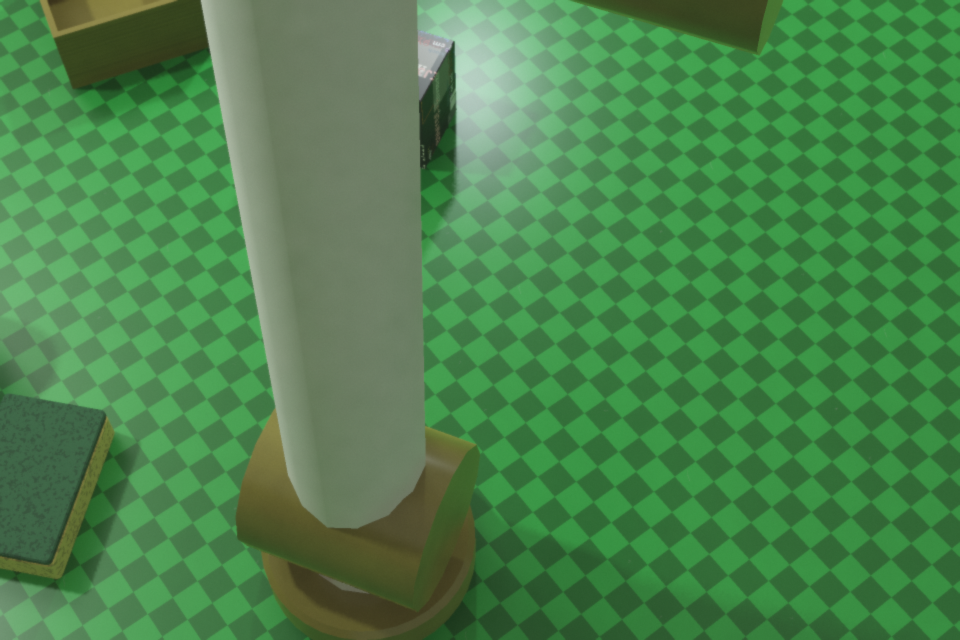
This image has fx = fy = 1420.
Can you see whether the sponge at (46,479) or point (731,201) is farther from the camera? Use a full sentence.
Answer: Of the two, the sponge at (46,479) and point (731,201), the farther is point (731,201).
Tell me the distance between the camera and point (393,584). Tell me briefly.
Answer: From the lens, point (393,584) is about 0.79 meters away.
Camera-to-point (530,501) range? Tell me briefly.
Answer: In camera coordinates, point (530,501) has a depth of 0.94 meters.
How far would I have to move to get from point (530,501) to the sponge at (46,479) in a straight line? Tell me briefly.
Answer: Point (530,501) and the sponge at (46,479) are 0.31 meters apart.
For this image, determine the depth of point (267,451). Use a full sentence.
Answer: In this image, the depth of point (267,451) is roughly 0.80 meters.
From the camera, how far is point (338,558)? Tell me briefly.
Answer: Point (338,558) is at a depth of 0.80 meters.
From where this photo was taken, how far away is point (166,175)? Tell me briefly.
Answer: The photo places point (166,175) at a depth of 1.08 meters.
